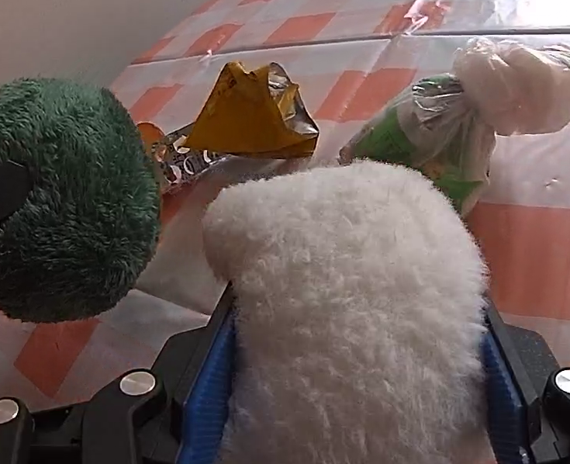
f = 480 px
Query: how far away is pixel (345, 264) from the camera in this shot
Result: ~9.6 cm
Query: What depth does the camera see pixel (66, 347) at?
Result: ~25.2 cm
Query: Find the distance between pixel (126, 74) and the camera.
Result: ~51.6 cm
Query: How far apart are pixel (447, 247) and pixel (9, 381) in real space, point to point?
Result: ~27.4 cm
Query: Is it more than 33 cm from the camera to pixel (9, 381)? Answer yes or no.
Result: no
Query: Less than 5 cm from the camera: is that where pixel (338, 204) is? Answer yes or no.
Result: no
